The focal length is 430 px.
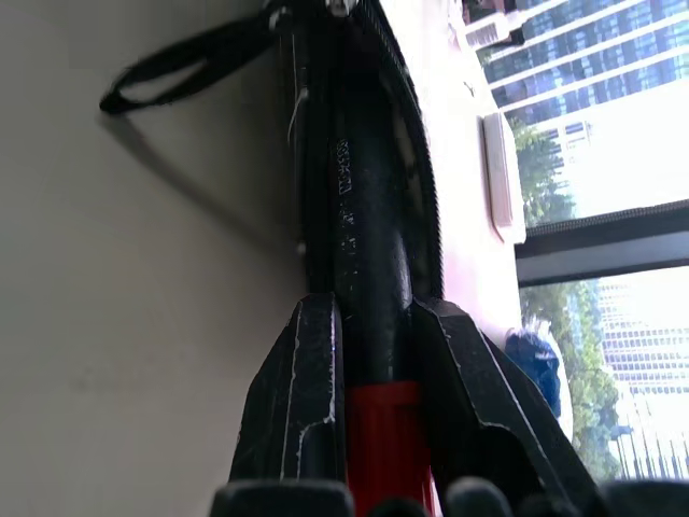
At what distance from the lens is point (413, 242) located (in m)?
0.110

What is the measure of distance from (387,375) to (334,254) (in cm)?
3.5

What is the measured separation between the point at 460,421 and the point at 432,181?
0.225 feet

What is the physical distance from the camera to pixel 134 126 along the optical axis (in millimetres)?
117

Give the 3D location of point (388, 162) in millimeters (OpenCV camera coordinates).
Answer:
(13, -25, 110)

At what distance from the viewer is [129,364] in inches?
4.06

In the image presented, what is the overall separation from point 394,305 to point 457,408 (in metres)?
0.031

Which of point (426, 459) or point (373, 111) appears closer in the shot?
point (426, 459)

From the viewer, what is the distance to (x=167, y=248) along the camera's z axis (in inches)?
4.69

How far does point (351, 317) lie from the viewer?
0.090 m

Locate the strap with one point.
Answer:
[187,66]

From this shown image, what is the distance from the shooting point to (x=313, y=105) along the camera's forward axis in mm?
118

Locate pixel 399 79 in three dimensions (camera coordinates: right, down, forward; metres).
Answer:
(0.016, -0.049, 0.115)

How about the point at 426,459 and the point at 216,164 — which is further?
the point at 216,164

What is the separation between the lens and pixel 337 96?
0.116 metres

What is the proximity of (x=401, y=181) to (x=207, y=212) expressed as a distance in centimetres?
6.2

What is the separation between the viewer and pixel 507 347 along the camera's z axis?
0.440m

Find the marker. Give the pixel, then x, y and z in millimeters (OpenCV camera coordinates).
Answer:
(366, 270), at (6, 3, 95)
